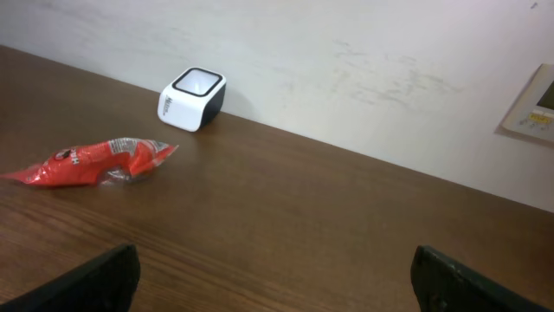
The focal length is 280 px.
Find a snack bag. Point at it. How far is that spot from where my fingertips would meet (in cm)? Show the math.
Where the fingertips would meet: at (273, 258), depth ≈ 9.5 cm
Snack bag: at (114, 160), depth ≈ 33.3 cm
Forward = object depth - fingertip depth = 33.3 - 9.5 = 23.8 cm
Right of the fingertips ≈ -19.0 cm
Down from the fingertips ≈ -2.8 cm
Straight-line distance = √(forward² + right² + down²) = √(23.8² + (-19.0)² + (-2.8)²) = 30.6 cm
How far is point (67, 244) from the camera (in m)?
0.270
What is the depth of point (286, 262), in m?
0.316
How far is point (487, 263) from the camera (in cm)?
39.9
